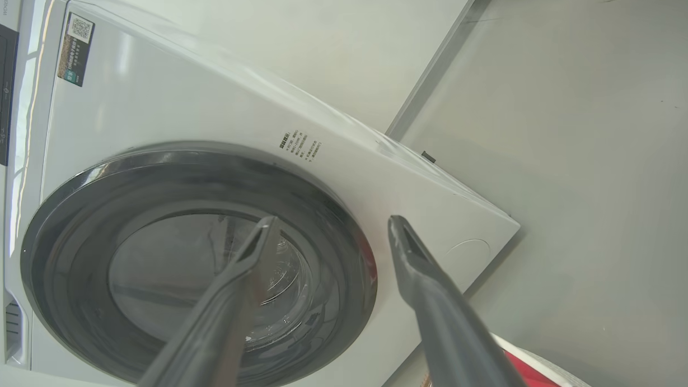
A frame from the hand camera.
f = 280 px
Question: How far away from the viewer does pixel [434, 73] sit (mm)? Digits only.
Answer: 1045

Question: Looking at this photo, is pixel [437, 39] or pixel [173, 209] farther from where the picture was taken?
Answer: pixel [437, 39]

Question: Which is farther from the spot the photo was taken from, pixel [270, 373] or pixel [213, 26]?
Answer: pixel [213, 26]

Question: Tell me the distance between the camera and pixel [544, 288]. Give it in mm. Digits only.
Answer: 463

